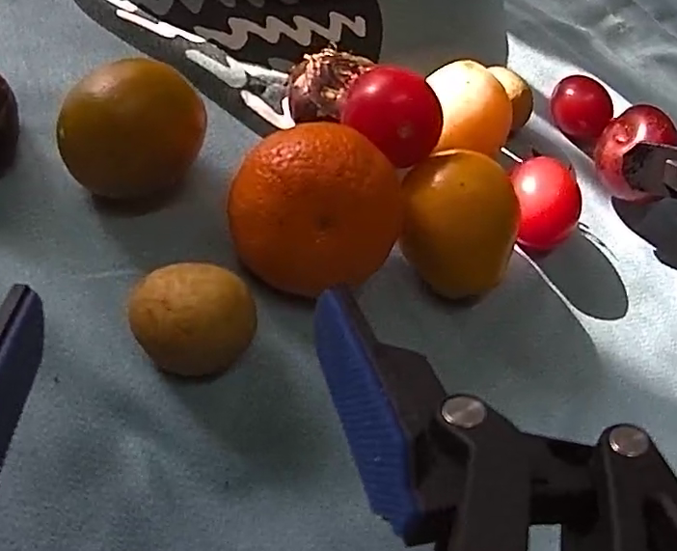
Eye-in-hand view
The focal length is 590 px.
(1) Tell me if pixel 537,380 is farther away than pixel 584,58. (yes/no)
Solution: No
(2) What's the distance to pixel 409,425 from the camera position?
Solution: About 0.082 m
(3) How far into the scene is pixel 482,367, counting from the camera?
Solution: About 0.173 m
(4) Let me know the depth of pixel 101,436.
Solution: About 0.125 m
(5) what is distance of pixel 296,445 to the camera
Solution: About 0.141 m
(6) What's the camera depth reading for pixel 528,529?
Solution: About 0.065 m
